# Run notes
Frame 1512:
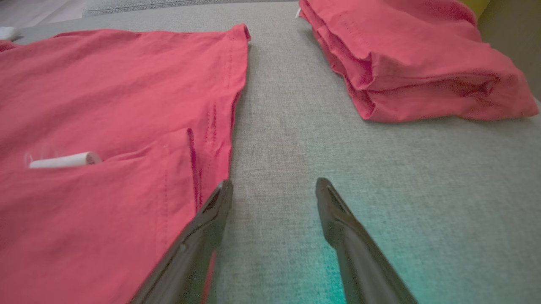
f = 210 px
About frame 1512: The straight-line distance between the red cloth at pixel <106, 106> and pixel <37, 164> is 5.5 centimetres.
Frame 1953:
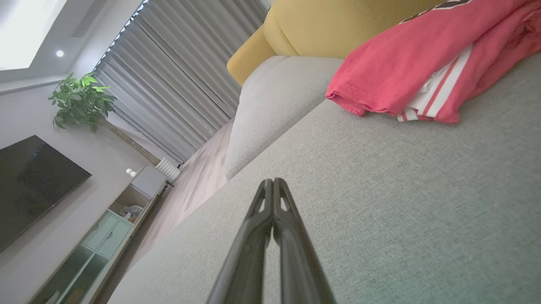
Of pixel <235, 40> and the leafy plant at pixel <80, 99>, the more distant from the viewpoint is pixel <235, 40>.
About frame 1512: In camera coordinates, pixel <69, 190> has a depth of 9.7 centimetres.
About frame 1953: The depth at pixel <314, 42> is 90.4 centimetres.
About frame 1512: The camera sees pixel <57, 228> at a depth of 9.0 centimetres.
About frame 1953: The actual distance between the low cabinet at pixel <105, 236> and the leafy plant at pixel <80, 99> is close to 184.5 centimetres.
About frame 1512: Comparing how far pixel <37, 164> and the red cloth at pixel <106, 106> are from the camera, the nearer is pixel <37, 164>.
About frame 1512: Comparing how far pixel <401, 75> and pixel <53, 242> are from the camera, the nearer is pixel <53, 242>.
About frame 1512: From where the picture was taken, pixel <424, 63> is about 12.6 centimetres away.
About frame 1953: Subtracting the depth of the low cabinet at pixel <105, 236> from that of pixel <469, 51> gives -174.4 centimetres.
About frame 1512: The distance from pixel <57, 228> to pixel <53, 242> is 0.6 centimetres.
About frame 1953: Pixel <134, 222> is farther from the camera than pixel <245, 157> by 165.3 centimetres.
